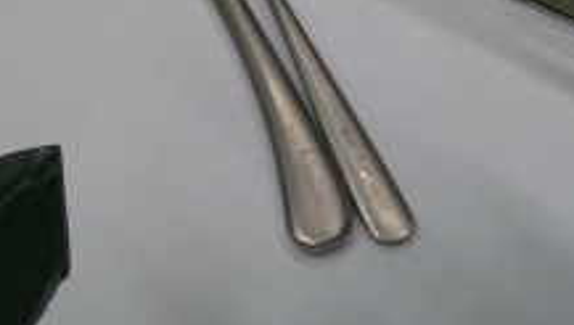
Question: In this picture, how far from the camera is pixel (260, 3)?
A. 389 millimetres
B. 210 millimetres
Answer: B

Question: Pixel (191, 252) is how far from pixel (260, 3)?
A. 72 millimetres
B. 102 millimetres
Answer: B

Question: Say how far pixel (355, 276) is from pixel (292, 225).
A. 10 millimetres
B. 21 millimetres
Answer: B

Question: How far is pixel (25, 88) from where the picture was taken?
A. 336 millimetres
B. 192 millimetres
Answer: B

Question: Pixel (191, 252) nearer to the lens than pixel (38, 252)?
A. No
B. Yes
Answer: A

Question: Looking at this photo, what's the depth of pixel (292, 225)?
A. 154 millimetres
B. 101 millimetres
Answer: A

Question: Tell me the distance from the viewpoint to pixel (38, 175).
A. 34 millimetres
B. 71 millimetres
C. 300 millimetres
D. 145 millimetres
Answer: B

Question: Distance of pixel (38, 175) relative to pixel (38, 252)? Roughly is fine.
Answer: 10 millimetres

